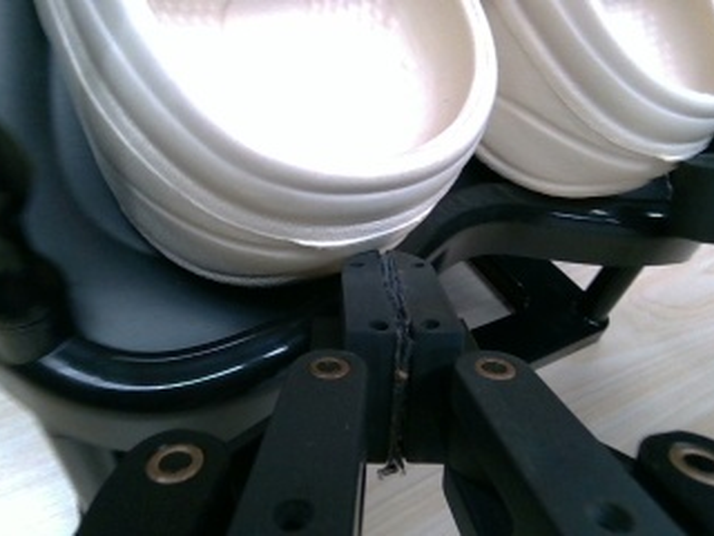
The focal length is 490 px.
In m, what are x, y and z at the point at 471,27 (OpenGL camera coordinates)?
(0.027, 0.057, -0.115)

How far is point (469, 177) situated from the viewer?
0.16m

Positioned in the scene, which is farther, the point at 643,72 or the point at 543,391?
the point at 643,72

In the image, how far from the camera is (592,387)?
255 mm

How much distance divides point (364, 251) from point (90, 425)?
7.0cm

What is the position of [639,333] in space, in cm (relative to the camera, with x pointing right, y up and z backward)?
(16.7, -3.9, -29.1)

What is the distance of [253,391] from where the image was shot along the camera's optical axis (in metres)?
0.10

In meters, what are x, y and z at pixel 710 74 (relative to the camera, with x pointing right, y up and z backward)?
(0.109, 0.060, -0.152)

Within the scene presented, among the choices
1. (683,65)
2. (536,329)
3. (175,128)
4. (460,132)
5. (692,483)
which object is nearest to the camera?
(692,483)

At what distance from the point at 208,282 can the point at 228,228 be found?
0.02 metres

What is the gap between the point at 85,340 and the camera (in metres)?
0.10

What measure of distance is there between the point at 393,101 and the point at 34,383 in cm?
10.6

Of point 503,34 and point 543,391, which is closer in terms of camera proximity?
point 543,391

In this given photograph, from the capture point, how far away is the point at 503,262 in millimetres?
297

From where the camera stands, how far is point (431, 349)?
8.0 cm

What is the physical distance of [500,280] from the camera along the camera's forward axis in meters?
0.29

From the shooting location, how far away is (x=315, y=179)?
0.09 m

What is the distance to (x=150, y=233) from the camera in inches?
4.59

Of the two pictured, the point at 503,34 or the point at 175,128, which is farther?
the point at 503,34

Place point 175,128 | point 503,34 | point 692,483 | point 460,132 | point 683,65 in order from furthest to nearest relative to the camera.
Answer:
point 683,65 > point 503,34 > point 460,132 > point 175,128 > point 692,483

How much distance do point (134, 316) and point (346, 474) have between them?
73 mm

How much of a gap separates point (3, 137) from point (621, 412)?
272mm

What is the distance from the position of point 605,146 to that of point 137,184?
0.13m
